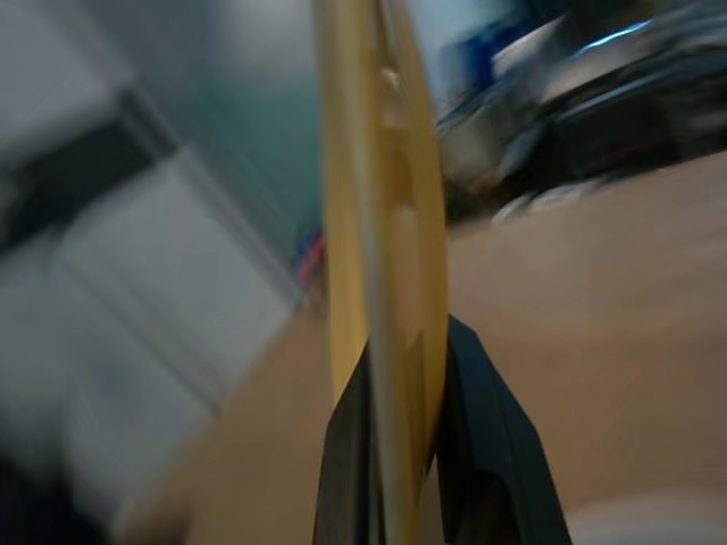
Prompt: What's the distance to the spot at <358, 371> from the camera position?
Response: 7.6 cm

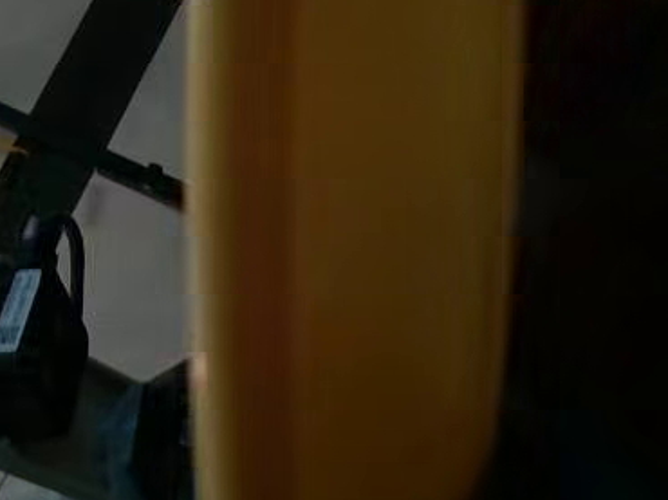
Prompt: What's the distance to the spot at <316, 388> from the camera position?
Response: 10.3 cm

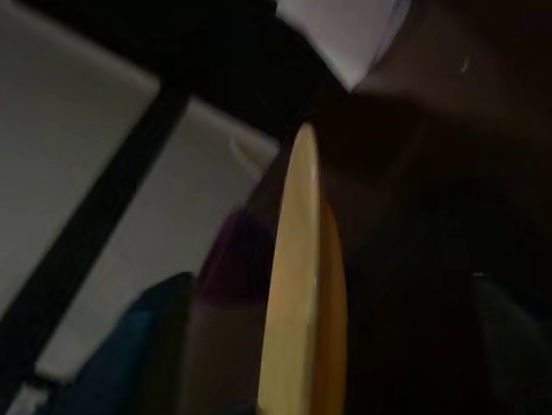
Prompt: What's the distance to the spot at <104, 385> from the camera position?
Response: 7.3 cm

